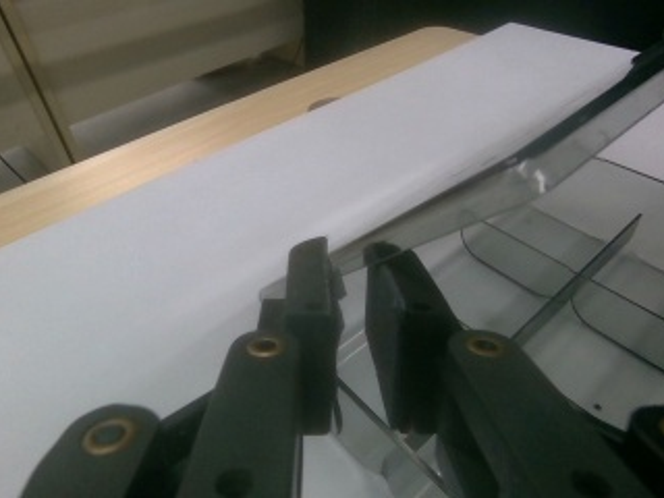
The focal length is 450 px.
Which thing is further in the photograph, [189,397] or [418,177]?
[418,177]

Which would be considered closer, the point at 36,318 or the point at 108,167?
the point at 36,318

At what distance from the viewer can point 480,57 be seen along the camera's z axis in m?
0.44

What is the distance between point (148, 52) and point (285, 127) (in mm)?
1242

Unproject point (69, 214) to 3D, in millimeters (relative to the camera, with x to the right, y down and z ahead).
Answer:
(-191, -25, 315)

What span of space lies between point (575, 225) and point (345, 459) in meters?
0.19

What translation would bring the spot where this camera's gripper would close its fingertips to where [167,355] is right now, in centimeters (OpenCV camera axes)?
(-7.7, 4.1, 8.7)

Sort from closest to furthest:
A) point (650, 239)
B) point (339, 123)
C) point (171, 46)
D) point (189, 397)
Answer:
point (189, 397) < point (650, 239) < point (339, 123) < point (171, 46)

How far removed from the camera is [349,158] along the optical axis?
317 millimetres

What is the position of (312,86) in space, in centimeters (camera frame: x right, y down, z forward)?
(-2.1, -16.5, 45.6)

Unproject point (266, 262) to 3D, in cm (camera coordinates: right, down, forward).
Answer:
(-3.6, 0.7, 24.3)

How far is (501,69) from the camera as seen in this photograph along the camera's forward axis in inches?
16.48

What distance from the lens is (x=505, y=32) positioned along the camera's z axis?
48.6cm

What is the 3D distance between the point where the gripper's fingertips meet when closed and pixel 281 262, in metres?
0.13

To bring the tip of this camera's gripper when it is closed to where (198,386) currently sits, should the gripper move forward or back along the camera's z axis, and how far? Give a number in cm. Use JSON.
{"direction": "forward", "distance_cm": 7.5}

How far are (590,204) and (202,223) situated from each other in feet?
0.76

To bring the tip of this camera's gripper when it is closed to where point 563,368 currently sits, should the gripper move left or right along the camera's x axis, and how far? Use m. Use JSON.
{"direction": "right", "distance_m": 0.095}

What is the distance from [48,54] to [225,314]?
129.1 centimetres

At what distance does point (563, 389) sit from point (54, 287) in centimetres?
24.8

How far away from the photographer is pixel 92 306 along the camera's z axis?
8.77 inches

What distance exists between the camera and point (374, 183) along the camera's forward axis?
11.59 inches

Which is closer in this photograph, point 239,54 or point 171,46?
point 171,46

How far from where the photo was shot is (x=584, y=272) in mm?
205

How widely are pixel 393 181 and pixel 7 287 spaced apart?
233 mm

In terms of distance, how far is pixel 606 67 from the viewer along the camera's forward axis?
41.6 cm

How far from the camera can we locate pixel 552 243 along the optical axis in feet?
0.82

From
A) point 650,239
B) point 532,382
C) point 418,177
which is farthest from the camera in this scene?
point 418,177
